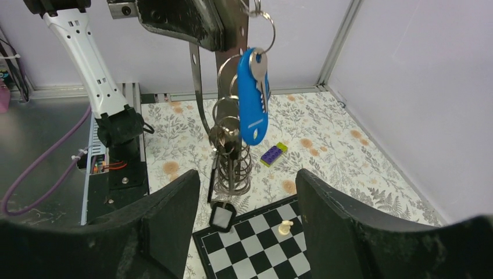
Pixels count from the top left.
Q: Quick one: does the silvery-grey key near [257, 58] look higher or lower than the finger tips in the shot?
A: Higher.
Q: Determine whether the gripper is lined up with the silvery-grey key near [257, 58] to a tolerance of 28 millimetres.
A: No.
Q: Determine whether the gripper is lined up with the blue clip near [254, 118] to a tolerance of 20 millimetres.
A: No.
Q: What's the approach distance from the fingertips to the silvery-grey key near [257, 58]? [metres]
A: 0.020 metres.
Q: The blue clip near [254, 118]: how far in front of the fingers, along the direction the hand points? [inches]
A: 0.3 inches.
